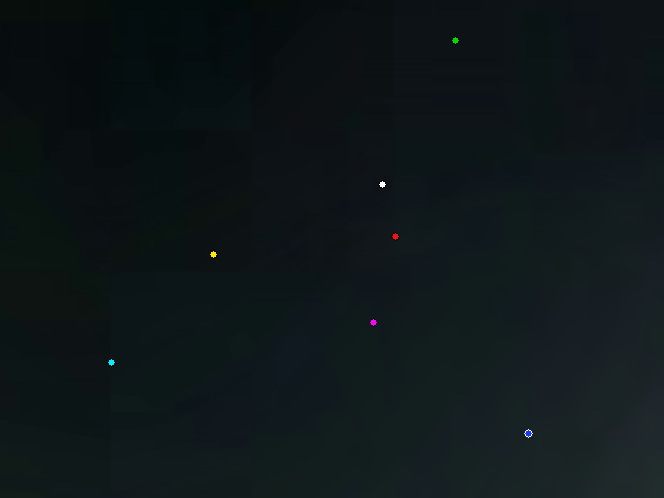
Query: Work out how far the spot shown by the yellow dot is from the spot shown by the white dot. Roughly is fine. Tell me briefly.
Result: Best guess: 57 millimetres.
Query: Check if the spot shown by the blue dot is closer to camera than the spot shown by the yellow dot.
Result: Nope
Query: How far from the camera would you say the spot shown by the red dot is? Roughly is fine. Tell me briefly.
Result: Looks like 428 millimetres.
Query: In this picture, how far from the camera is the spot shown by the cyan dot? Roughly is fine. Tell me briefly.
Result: Approximately 414 millimetres.
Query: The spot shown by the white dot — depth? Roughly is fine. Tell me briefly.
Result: Depth: 413 millimetres.
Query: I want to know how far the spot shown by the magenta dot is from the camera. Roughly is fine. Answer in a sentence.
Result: The depth is 446 millimetres.
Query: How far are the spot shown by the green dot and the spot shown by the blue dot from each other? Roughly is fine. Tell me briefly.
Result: Best guess: 181 millimetres.
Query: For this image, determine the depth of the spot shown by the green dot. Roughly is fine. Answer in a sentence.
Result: Its depth is about 391 millimetres.
